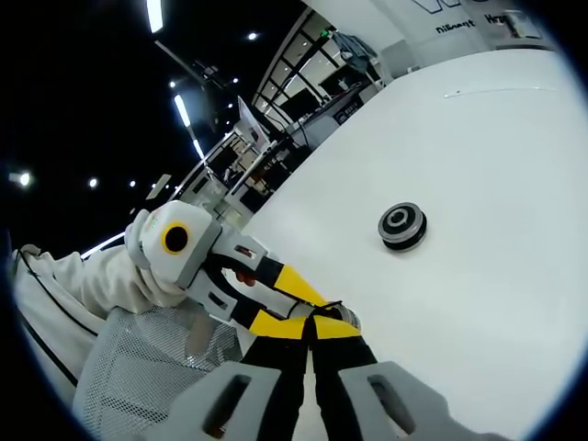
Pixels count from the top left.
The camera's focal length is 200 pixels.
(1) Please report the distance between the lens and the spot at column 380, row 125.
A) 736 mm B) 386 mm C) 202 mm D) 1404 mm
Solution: B) 386 mm
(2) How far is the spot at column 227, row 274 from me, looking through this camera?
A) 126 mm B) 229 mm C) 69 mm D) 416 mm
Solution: D) 416 mm
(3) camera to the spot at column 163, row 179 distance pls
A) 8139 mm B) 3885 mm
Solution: B) 3885 mm
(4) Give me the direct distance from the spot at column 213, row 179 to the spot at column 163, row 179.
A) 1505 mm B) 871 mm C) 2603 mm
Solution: A) 1505 mm
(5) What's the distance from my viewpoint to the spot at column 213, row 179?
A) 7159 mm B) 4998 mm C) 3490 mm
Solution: B) 4998 mm
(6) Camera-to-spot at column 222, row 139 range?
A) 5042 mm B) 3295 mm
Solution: A) 5042 mm
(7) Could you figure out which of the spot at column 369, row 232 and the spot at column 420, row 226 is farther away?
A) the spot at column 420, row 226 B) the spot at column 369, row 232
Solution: B) the spot at column 369, row 232
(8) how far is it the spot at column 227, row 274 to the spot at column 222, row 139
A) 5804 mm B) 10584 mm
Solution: A) 5804 mm
